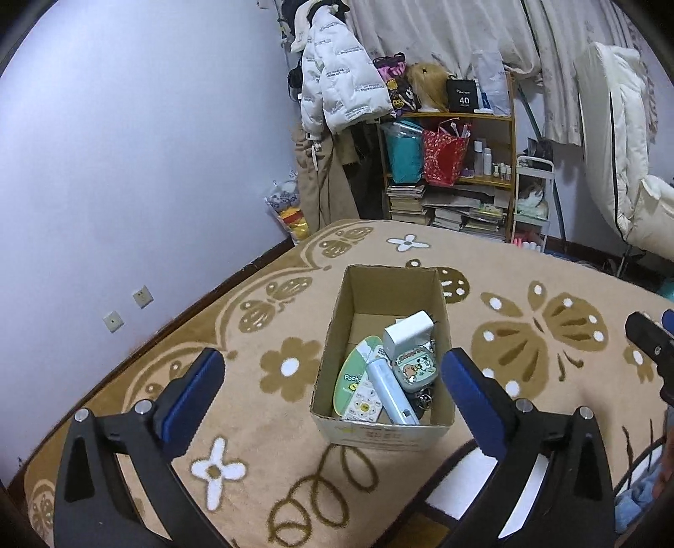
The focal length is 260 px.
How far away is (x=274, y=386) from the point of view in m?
0.366

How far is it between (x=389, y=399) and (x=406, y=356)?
6.0 cm

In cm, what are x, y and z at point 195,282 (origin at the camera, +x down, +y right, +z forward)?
(3.7, -70.9, 120.9)

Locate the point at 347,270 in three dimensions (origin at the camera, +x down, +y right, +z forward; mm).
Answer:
(-7, 22, 397)

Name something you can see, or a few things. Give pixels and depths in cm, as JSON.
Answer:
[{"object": "cardboard box", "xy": [381, 433], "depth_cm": 22.1}]

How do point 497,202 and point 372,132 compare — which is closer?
point 497,202

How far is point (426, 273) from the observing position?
38.1 centimetres

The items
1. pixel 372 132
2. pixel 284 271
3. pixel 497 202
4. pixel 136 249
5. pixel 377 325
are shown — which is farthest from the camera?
pixel 372 132

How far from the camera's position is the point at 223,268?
1317mm

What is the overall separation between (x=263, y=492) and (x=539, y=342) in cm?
47.3

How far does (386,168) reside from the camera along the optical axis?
1.250 meters

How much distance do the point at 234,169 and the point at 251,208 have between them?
23.7 cm

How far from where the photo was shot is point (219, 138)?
109.6 centimetres

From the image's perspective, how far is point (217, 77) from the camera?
952 mm

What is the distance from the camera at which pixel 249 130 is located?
1205 millimetres

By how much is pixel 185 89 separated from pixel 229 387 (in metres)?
1.302

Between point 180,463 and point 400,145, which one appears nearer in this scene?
point 180,463

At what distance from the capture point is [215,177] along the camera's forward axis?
1149 millimetres
